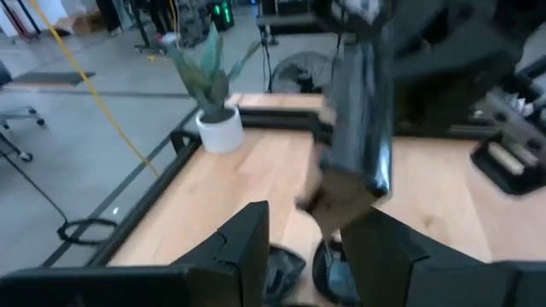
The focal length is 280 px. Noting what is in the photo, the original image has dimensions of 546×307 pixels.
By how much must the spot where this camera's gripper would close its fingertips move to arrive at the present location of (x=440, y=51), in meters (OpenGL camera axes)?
(0.067, 0.068, -0.018)

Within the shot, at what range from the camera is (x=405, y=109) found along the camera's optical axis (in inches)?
5.78

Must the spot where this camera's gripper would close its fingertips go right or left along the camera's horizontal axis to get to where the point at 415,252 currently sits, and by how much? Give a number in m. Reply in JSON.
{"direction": "right", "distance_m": 0.021}

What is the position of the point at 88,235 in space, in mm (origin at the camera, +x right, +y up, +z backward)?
(-1027, -438, -1503)

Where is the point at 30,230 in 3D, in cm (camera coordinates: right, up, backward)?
(-148.0, -45.1, -165.2)

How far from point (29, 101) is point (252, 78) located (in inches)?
108.40

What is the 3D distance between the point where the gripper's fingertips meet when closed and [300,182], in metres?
0.409

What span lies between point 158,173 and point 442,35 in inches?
79.32

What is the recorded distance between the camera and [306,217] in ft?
1.476

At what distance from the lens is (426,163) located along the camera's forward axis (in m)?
0.517

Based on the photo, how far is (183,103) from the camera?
2.804 meters

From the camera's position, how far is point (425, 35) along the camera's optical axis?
14.7 centimetres

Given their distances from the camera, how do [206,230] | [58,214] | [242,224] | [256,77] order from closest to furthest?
[242,224] < [206,230] < [58,214] < [256,77]

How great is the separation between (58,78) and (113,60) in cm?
76.5

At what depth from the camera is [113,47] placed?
4.735 metres

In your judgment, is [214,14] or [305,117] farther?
[214,14]

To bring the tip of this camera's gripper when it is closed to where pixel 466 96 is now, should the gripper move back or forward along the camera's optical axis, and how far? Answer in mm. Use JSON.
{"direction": "forward", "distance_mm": 29}

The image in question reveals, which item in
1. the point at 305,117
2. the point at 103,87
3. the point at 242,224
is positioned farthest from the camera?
the point at 103,87

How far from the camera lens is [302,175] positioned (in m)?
0.530

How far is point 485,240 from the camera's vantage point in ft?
1.259

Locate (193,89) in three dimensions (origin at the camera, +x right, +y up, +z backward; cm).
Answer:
(-15.6, 12.8, -52.5)

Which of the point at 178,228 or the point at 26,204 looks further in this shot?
the point at 26,204

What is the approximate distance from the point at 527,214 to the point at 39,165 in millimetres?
2889

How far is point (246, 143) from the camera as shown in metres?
0.633

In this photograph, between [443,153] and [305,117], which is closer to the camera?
[443,153]

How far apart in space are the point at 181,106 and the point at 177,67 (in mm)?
2409

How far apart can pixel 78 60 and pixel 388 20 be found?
5.490 m
